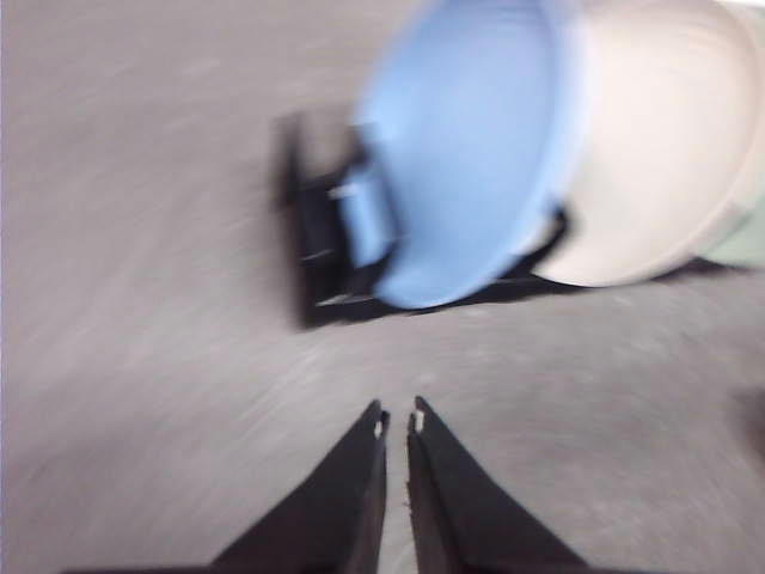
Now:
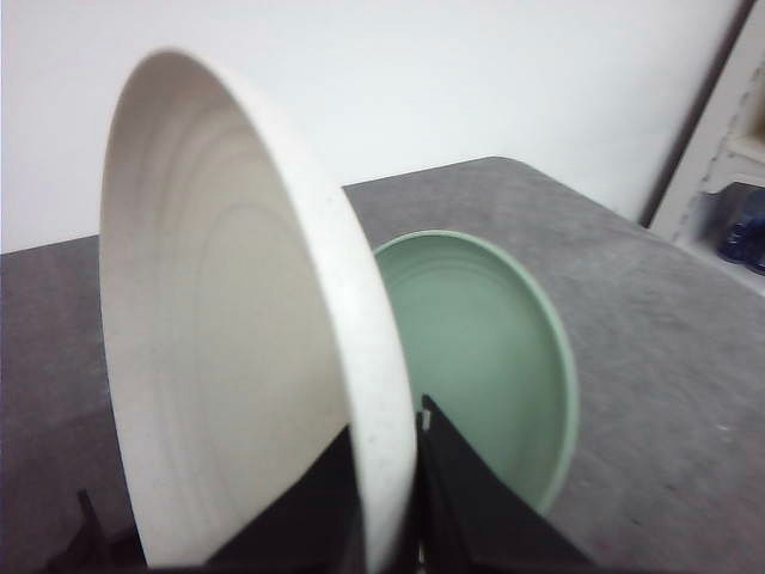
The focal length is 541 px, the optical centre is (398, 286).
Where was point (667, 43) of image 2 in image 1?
out of view
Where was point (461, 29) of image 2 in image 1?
out of view
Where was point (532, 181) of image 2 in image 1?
out of view
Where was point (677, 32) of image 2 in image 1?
out of view
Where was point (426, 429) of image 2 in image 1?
on the gripper
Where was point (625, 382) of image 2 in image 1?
out of view
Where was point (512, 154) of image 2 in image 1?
out of view
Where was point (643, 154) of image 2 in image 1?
out of view
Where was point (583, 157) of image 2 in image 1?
out of view
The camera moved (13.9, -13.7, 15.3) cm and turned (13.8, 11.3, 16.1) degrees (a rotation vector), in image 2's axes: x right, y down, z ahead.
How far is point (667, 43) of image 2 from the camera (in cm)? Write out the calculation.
Same point in image 1: out of view, so can't triangulate
Estimated depth: about 100.7 cm
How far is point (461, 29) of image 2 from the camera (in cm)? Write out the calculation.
Same point in image 1: out of view, so can't triangulate
Estimated depth: about 73.4 cm
